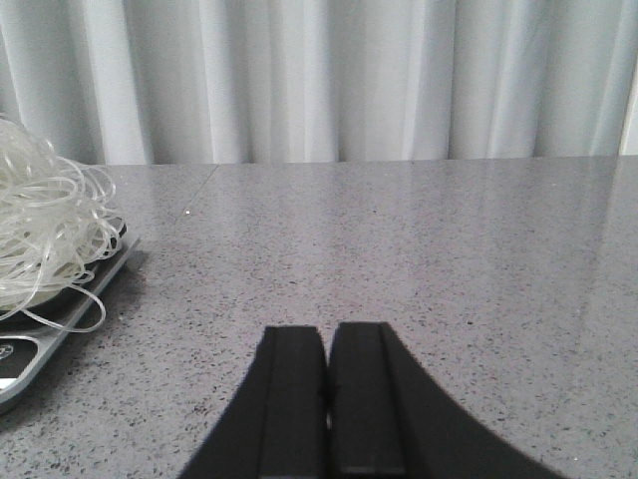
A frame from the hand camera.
### In the actual world, pixel [624, 96] is how far from pixel [100, 113]?
717 mm

### Looking at this photo, is pixel [595, 287] or pixel [240, 33] farther from where the picture was taken?
pixel [240, 33]

### What depth would a depth sensor at the camera report for pixel [628, 128]?
682 mm

### How far into the scene is pixel [100, 113], counting from the camera?
689 mm

### quick q: pixel [321, 212] farther from cam than pixel [238, 61]? Yes or no?
no

### Could you estimate how far pixel [624, 96] is from the camera?
668 mm

